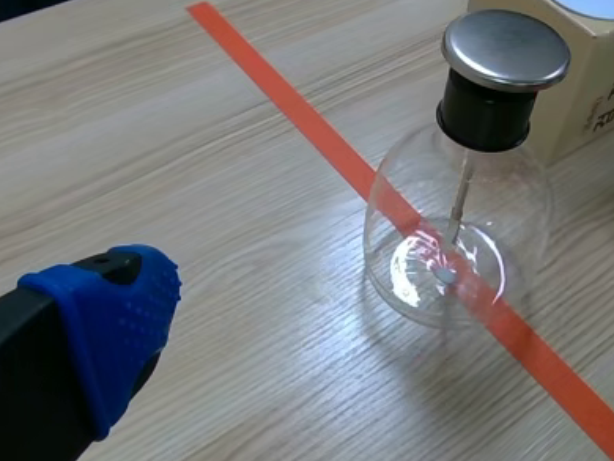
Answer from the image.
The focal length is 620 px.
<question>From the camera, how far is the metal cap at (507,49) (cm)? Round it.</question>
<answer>23 cm</answer>
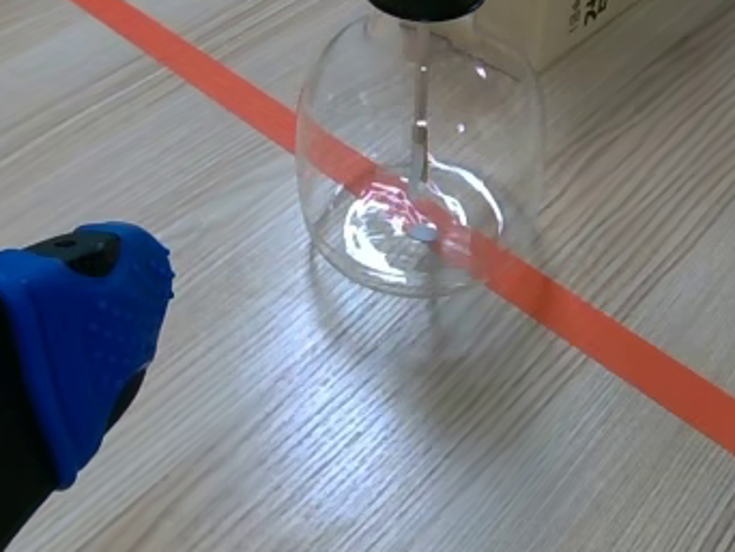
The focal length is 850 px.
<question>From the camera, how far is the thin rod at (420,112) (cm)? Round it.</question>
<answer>28 cm</answer>
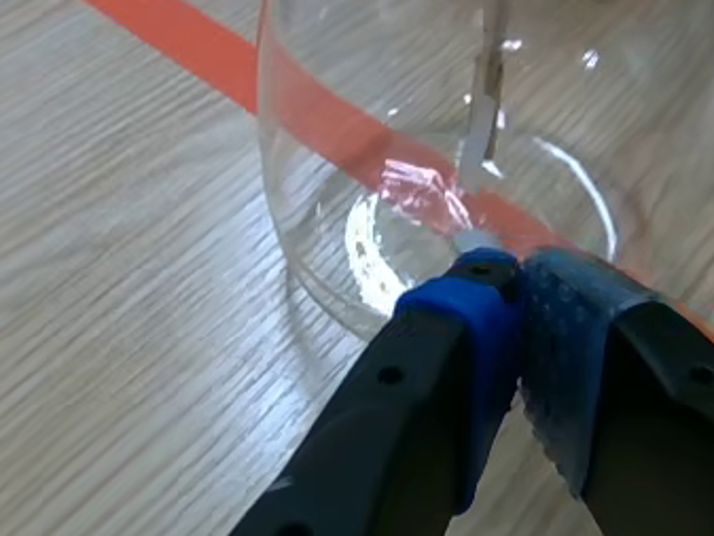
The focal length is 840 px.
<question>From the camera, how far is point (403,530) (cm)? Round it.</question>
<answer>8 cm</answer>
